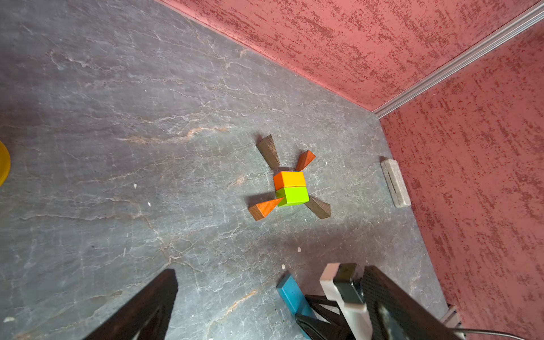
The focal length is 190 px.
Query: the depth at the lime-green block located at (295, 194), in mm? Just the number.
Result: 373
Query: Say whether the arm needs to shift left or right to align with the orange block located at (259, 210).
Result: left
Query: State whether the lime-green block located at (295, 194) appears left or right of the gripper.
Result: right
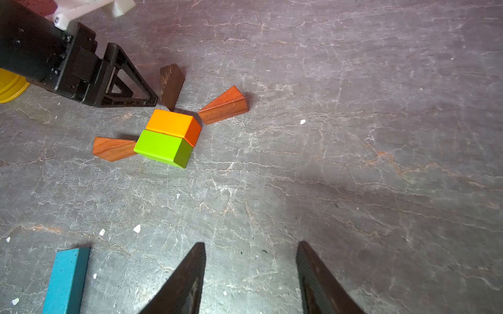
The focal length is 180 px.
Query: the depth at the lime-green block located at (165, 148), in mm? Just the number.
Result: 215
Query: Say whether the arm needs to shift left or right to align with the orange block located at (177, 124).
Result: left
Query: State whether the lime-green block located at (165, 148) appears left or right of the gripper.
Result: left
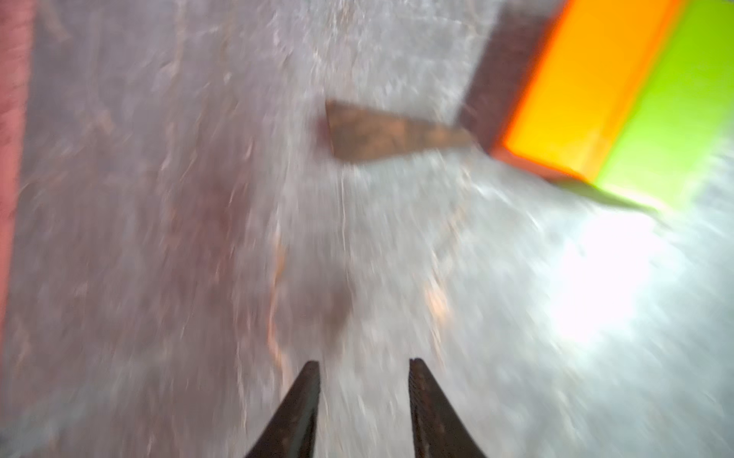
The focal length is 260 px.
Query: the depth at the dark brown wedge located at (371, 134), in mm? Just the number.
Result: 111
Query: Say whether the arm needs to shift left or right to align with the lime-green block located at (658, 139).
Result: right
